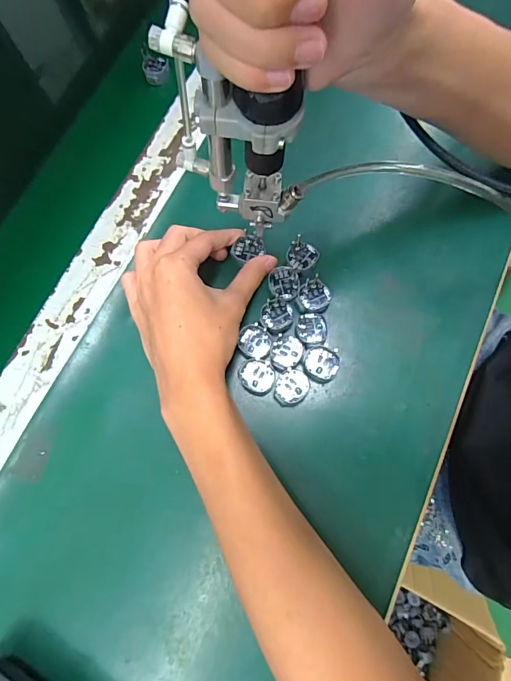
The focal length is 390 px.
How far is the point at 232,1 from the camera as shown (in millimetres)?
134

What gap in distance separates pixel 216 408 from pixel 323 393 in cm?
8.9

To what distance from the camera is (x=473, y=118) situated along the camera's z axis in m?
0.24

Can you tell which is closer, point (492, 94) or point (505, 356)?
point (492, 94)

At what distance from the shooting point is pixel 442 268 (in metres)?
0.33

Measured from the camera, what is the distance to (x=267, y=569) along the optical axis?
0.23 metres

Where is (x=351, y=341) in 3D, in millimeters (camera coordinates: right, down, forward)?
(79, 1, 322)

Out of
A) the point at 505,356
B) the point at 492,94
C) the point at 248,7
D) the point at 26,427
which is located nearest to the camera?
the point at 248,7

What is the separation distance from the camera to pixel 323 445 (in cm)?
29.3

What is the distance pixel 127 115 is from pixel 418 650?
1.07 metres

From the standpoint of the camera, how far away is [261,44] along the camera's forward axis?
0.473ft

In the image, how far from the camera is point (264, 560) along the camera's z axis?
22.9 centimetres

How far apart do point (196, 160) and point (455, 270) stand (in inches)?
9.01

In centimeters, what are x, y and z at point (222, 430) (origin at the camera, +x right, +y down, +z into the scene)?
(-2.2, 5.9, 26.0)

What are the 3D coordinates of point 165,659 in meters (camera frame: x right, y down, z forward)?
(-0.061, 0.215, 0.267)

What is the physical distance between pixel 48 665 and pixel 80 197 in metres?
0.40

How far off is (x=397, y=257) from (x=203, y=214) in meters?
0.18

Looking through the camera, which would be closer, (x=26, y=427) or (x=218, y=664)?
(x=218, y=664)

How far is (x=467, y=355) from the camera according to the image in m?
0.32

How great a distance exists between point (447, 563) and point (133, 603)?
367 millimetres

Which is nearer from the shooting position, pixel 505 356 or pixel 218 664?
pixel 218 664

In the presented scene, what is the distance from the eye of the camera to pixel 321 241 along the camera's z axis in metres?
0.34

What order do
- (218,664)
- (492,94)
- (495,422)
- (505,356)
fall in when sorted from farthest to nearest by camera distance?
(505,356), (495,422), (218,664), (492,94)
